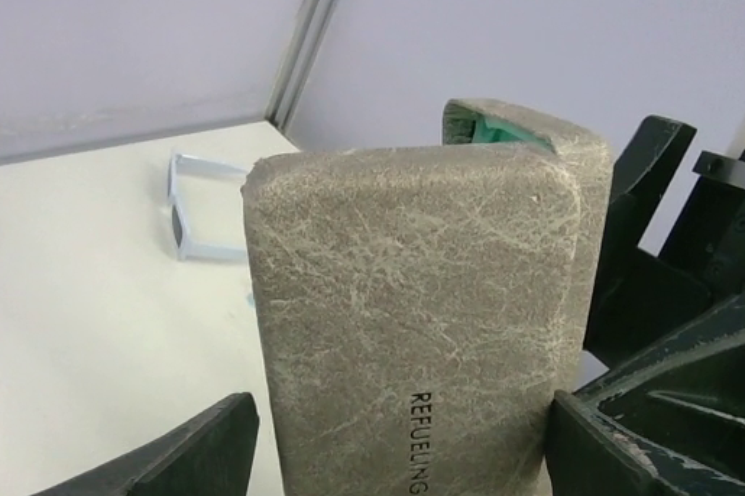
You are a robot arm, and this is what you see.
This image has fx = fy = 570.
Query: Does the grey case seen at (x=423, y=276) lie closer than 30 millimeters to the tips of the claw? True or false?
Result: False
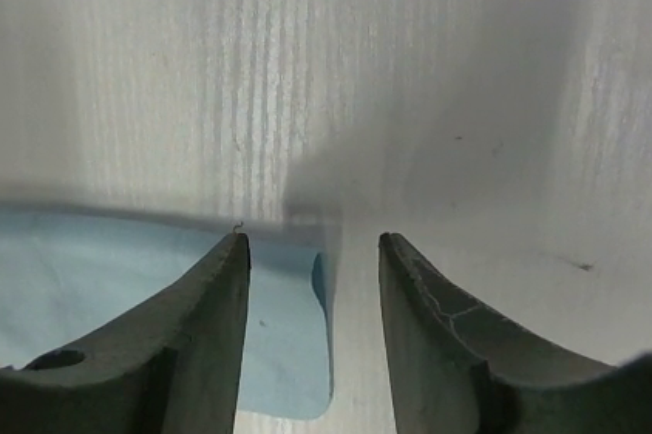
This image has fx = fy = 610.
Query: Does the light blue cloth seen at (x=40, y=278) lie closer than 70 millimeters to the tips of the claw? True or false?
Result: False
